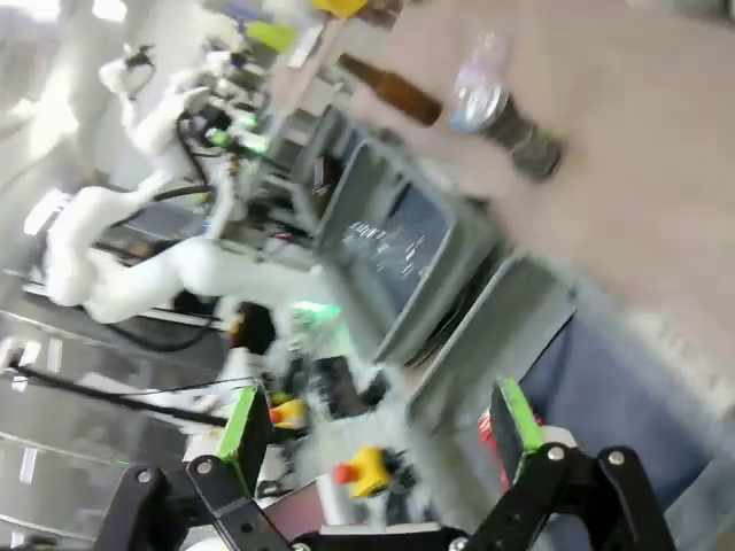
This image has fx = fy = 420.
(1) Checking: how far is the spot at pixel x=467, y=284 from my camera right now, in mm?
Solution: 464 millimeters
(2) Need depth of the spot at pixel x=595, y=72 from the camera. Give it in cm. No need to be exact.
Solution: 41 centimeters
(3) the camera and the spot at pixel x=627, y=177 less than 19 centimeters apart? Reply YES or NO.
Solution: NO
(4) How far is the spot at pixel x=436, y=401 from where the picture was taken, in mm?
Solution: 419 millimeters
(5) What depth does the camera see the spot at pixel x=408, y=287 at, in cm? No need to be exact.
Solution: 60 centimeters
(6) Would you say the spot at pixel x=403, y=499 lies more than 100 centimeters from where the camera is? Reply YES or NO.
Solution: NO
